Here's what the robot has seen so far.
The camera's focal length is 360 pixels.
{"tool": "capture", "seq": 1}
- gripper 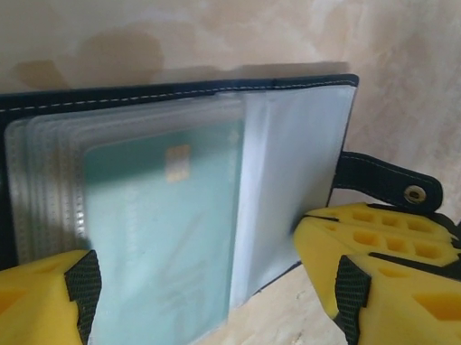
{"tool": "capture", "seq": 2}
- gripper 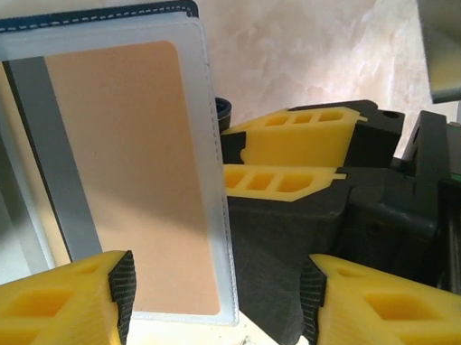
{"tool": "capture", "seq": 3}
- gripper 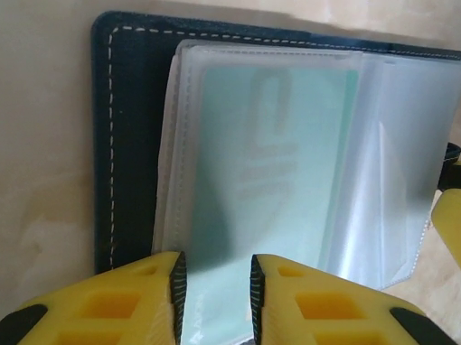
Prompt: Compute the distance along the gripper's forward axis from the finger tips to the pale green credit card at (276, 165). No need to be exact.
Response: approx. 18 mm

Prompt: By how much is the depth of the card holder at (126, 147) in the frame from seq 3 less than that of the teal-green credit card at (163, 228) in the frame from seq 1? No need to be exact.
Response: 30 mm

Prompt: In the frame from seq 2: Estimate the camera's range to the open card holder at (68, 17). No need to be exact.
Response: approx. 112 mm

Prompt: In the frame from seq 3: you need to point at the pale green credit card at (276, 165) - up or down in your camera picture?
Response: up

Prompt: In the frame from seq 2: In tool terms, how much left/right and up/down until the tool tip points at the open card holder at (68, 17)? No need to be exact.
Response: left 48 mm; up 58 mm

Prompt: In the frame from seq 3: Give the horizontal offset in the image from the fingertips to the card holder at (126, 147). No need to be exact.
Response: left 21 mm

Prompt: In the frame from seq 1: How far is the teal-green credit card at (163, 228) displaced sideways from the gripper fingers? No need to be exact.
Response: left 17 mm

